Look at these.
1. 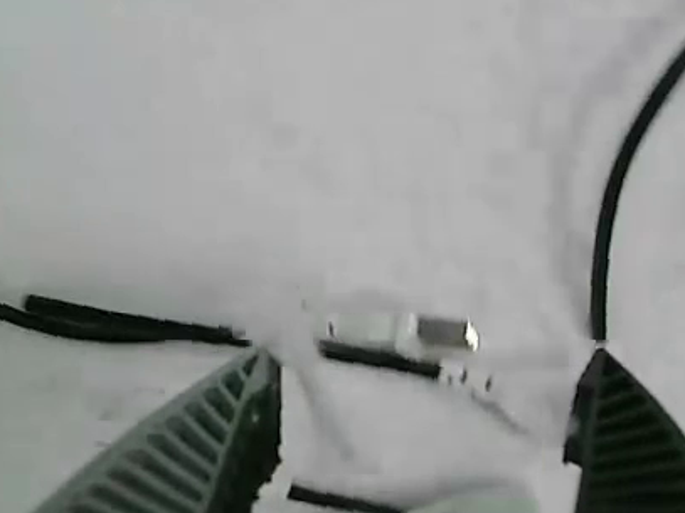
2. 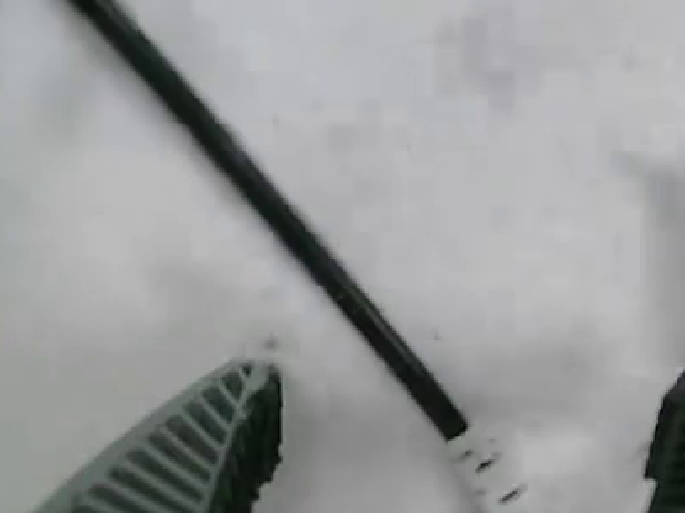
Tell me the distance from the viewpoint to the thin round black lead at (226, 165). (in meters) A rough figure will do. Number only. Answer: 0.12
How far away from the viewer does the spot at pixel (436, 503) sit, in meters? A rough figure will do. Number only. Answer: 0.15
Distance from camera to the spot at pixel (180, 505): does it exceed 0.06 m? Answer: Yes.
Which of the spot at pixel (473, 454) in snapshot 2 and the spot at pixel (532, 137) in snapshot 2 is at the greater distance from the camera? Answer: spot at pixel (473, 454) in snapshot 2
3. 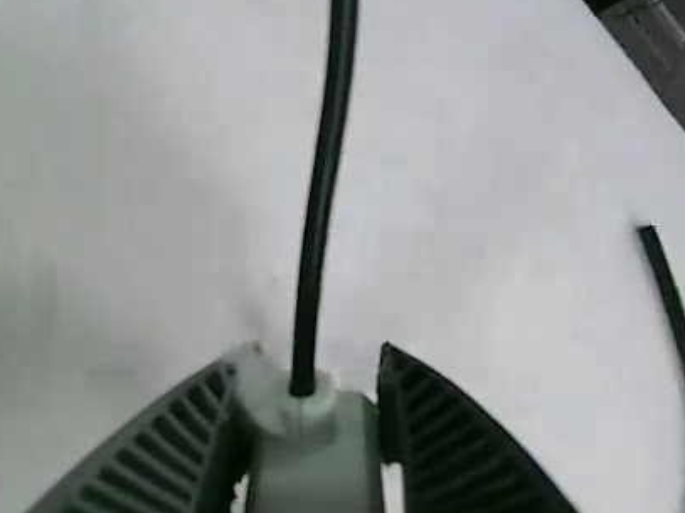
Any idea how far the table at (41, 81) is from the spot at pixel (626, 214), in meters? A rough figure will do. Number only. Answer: 0.16
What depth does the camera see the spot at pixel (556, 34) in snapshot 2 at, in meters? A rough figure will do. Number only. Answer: 0.12
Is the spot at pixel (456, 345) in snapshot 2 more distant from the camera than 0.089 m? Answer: Yes.
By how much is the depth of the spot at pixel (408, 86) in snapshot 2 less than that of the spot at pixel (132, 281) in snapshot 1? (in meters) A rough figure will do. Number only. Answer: 0.10
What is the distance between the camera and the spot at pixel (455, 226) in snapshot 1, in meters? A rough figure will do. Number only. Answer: 0.21
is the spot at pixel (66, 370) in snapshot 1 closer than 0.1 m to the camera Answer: No.
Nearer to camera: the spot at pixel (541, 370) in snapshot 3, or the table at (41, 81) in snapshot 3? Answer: table at (41, 81) in snapshot 3
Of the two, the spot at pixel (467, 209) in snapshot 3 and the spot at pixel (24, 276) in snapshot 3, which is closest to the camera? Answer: spot at pixel (24, 276) in snapshot 3
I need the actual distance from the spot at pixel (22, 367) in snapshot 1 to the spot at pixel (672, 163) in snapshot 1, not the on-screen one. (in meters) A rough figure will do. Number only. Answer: 0.20
